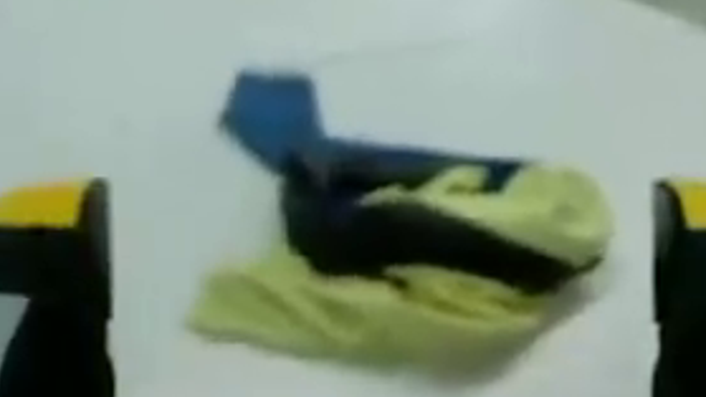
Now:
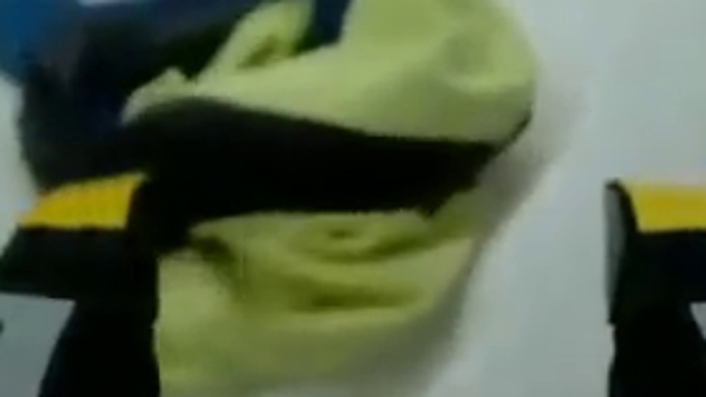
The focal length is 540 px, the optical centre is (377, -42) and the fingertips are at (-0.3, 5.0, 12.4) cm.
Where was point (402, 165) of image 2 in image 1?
[515, 261]
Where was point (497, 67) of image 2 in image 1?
[586, 223]
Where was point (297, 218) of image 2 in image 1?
[448, 273]
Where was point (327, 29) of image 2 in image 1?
[495, 185]
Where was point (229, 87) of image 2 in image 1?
[431, 198]
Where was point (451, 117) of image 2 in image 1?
[551, 243]
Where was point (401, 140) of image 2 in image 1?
[518, 246]
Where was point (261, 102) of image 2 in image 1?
[447, 210]
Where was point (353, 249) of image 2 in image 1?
[477, 296]
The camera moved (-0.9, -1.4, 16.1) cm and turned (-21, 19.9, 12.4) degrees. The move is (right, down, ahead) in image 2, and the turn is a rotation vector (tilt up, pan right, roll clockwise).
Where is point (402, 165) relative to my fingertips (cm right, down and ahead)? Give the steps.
Match in image 1: (515, 261)
Lens distortion: too large to triangulate
Estimated depth ≈ 17.4 cm
Right of the camera ≈ 0.8 cm
Down from the camera ≈ 7.1 cm
Offset = (right, down, depth) − fingertips = (0.8, 7.1, 17.4) − (-0.3, 5.0, 12.4) = (1.1, 2.1, 5.0) cm
Between the fingers? no
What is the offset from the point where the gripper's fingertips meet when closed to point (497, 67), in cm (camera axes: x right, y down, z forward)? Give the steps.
Match in image 1: (586, 223)
Lens distortion: too large to triangulate
Estimated depth ≈ 20.6 cm
Right of the camera ≈ 4.7 cm
Down from the camera ≈ 4.3 cm
Offset = (right, down, depth) − fingertips = (4.7, 4.3, 20.6) − (-0.3, 5.0, 12.4) = (5.0, -0.7, 8.2) cm
Between the fingers? no
